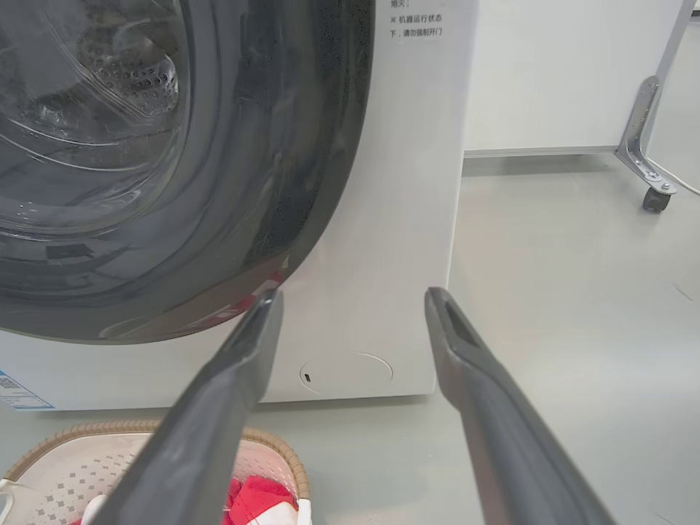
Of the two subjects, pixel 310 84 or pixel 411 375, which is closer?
pixel 310 84

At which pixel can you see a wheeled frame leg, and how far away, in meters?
(655, 191), 0.770 meters

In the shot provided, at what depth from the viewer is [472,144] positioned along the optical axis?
915 mm

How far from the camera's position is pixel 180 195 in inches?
10.89

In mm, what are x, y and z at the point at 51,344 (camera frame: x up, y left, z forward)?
(-87, 314, 383)

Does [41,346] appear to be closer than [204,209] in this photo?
No

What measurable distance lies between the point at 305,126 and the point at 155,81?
0.395ft

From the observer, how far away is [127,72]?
0.876 feet

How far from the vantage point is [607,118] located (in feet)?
2.82

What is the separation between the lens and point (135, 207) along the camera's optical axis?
28.9 centimetres

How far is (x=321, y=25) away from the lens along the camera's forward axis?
197 millimetres

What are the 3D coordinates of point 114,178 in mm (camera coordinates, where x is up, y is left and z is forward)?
(65, 183, 293)

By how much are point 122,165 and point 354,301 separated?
220 millimetres

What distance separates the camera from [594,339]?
546mm

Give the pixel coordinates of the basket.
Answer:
(67, 459)

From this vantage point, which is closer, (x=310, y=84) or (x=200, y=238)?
(x=310, y=84)

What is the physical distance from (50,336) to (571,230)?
88.8 centimetres

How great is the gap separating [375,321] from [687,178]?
1035 mm

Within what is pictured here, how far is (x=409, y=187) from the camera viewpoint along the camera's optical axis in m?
0.28
